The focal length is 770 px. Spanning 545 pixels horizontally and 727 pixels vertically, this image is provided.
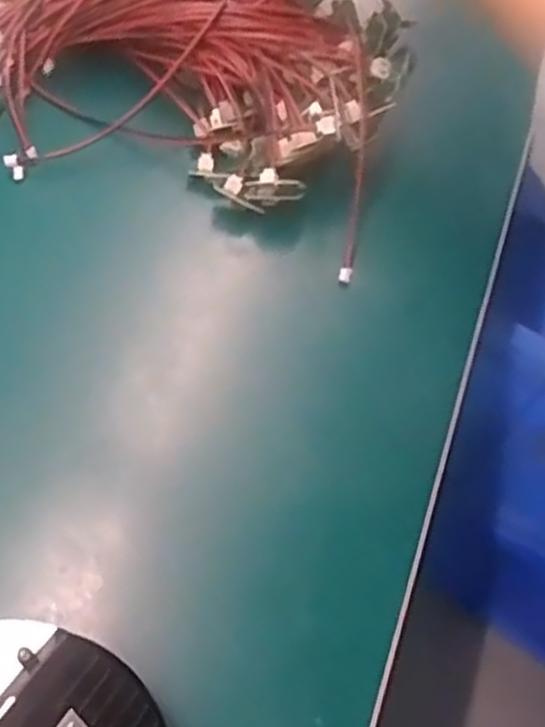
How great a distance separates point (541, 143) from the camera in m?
0.332

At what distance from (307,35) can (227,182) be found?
0.096m

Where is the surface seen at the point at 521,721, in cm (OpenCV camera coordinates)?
(32.2, 47.2, 103.7)

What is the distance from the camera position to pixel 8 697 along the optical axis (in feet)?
0.790

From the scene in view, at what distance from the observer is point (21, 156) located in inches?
16.47

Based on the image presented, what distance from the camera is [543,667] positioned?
41.49 inches

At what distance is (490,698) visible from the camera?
1049 millimetres

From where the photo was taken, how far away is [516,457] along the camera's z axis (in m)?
0.744

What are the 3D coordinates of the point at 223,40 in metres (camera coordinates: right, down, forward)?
(-0.029, -0.177, 0.427)

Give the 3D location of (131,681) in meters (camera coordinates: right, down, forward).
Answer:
(-0.051, 0.113, 0.266)

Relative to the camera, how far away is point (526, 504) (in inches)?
31.18

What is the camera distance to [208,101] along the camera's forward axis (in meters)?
0.426

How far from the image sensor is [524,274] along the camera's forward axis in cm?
58.5

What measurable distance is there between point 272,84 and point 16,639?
1.015 feet
